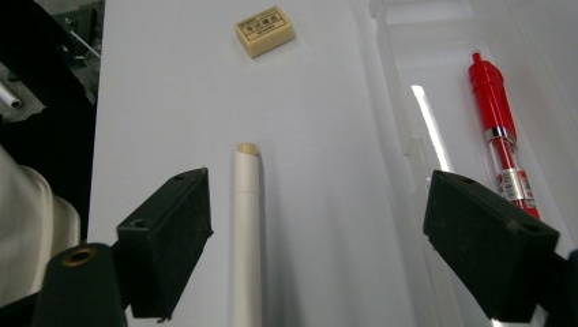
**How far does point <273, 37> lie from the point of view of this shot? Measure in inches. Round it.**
7 inches

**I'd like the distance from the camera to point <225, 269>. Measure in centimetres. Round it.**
14 centimetres

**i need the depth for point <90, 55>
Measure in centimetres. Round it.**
113 centimetres

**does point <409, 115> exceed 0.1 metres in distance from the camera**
yes

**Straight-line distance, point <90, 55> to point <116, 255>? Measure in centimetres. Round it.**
136 centimetres

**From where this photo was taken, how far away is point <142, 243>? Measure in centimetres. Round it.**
6 centimetres

